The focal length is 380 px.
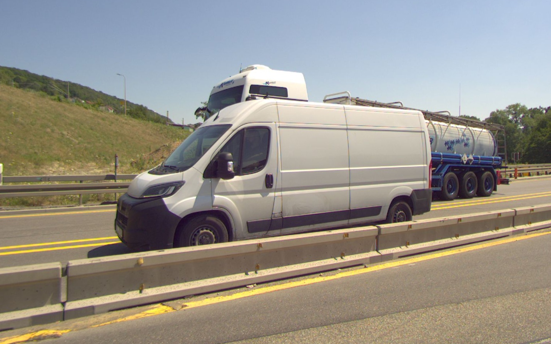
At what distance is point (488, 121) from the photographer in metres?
15.5

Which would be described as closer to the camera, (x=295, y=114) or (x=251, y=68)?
(x=295, y=114)

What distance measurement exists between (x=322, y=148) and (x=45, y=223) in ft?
20.7

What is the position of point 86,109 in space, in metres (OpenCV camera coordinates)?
(-25.53, -8.20, 52.38)

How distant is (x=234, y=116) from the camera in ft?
23.0

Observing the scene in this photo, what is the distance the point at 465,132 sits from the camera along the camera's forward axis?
1492 centimetres

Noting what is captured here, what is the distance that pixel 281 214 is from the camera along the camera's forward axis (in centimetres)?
598

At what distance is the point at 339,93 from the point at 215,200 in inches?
323

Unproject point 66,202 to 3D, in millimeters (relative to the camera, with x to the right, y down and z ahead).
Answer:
(-6361, 896, 11955)

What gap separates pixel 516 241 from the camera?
6.62 meters

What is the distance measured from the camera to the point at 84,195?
12.7 m

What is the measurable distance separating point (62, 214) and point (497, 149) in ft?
54.4

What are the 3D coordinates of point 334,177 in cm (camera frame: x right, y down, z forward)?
(103, 9, 653)

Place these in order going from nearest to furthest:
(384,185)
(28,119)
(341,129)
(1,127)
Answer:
1. (341,129)
2. (384,185)
3. (1,127)
4. (28,119)

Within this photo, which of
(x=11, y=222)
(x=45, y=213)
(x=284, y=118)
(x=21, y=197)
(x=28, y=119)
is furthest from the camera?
(x=28, y=119)

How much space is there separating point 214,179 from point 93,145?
34.3m

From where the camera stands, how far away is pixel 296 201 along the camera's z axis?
610cm

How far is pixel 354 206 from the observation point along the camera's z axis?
6726 millimetres

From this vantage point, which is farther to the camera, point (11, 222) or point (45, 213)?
point (45, 213)

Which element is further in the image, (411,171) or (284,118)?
(411,171)

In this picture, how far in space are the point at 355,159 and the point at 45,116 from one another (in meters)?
35.4

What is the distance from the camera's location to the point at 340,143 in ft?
21.7

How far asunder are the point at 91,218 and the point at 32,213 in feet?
6.36
